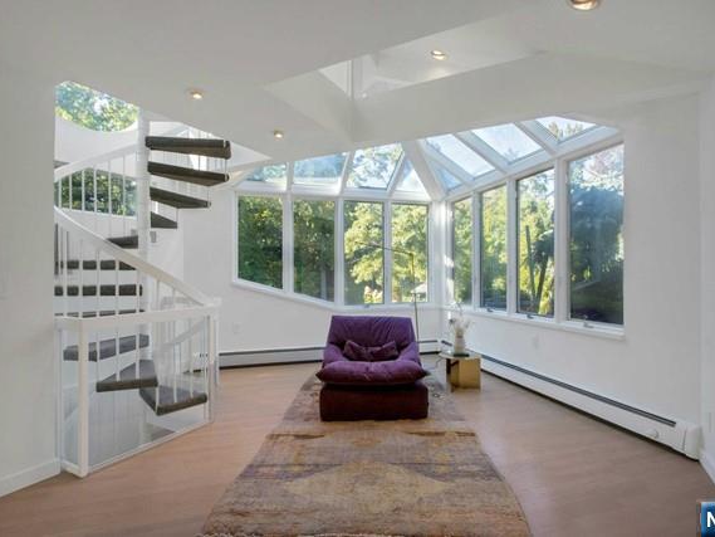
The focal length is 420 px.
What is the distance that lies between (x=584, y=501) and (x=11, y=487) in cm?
323

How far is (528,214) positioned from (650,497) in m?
3.04

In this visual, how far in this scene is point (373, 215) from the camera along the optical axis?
644cm

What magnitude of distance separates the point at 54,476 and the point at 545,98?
13.1 ft

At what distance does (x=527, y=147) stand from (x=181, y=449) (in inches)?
168

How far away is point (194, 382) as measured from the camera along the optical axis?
3734 millimetres

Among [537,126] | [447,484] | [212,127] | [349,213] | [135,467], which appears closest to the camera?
[447,484]

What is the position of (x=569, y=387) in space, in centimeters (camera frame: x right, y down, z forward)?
(192, 108, 374)

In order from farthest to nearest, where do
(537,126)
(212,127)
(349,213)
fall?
(349,213) → (537,126) → (212,127)

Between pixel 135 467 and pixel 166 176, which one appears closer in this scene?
pixel 135 467

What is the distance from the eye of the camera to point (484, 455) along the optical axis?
107 inches

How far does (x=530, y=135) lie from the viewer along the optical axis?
4.09m

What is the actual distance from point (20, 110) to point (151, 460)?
7.77ft

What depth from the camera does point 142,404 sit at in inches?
138

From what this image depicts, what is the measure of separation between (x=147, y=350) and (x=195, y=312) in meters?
0.75

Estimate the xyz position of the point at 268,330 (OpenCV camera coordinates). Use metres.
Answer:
(-1.22, 0.85, 5.88)

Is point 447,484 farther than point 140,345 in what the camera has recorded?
No

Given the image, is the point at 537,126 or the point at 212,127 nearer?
the point at 212,127

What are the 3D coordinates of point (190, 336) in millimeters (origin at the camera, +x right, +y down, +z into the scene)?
(-1478, 602, 3808)

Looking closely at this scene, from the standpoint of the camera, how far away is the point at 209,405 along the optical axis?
3647 mm

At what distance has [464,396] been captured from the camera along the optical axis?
13.6 feet

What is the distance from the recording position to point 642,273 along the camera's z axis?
10.1 feet

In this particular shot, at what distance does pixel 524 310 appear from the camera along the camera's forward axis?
473cm
